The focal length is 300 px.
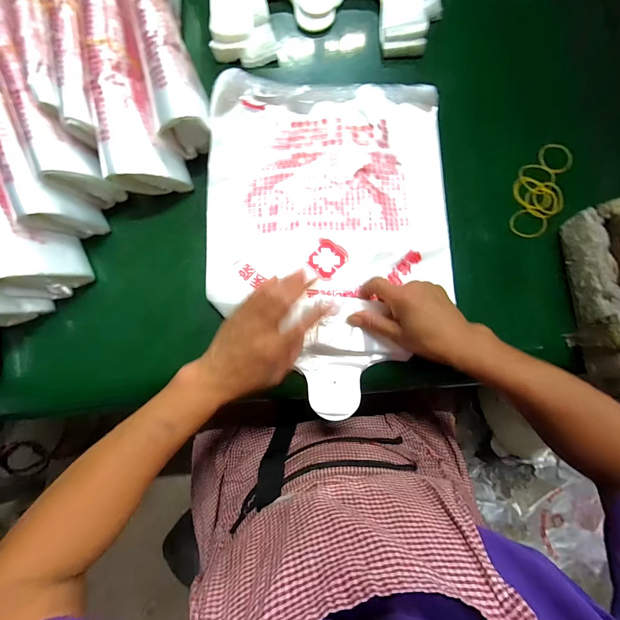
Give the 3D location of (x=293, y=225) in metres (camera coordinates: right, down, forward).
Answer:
(-0.020, -0.105, 0.367)

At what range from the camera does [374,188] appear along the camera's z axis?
379 millimetres

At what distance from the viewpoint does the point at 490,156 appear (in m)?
0.755

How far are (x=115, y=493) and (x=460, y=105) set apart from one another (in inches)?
42.51

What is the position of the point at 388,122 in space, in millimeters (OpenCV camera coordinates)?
(104, -249, 391)

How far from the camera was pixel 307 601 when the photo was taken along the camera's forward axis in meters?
0.168

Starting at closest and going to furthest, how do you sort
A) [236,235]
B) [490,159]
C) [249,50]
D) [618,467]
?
[618,467]
[236,235]
[249,50]
[490,159]

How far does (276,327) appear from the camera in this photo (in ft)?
0.929

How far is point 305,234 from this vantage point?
1.197 feet

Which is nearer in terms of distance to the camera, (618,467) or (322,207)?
(618,467)

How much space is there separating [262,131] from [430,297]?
300mm

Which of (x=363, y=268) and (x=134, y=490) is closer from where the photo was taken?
(x=134, y=490)

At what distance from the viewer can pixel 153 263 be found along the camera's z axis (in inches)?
16.12

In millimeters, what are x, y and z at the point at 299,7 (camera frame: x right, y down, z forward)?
(-15, -435, 424)

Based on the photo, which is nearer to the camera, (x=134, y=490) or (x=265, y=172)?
(x=134, y=490)

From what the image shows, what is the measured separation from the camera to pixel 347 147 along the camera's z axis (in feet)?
1.244

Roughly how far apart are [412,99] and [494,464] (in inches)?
41.41

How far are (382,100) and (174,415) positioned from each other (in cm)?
44.7

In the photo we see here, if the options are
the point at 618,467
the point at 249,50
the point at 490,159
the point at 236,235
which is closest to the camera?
the point at 618,467

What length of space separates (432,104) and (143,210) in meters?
0.407

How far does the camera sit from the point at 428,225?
371mm

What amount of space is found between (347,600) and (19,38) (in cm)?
59.2

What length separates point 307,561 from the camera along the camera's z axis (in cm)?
19.2
